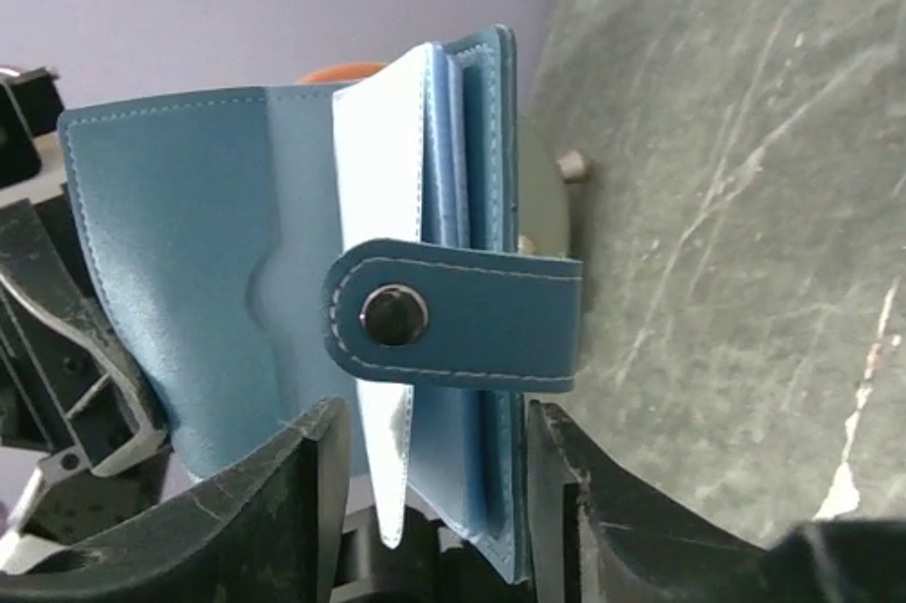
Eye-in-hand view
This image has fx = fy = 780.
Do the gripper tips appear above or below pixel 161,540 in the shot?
above
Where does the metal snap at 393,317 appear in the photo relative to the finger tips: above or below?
above
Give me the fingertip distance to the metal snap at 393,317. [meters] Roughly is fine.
roughly 0.04m
